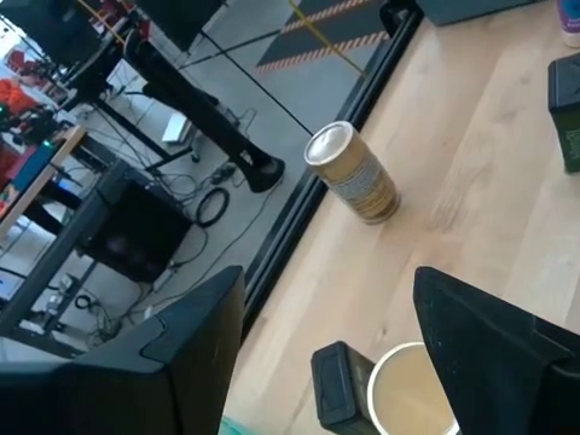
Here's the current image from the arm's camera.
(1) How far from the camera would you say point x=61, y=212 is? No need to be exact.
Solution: ~95 inches
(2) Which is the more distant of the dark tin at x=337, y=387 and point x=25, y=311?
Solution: point x=25, y=311
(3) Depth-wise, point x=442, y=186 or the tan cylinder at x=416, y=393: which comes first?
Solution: the tan cylinder at x=416, y=393
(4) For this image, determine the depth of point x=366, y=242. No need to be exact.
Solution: ~17 inches
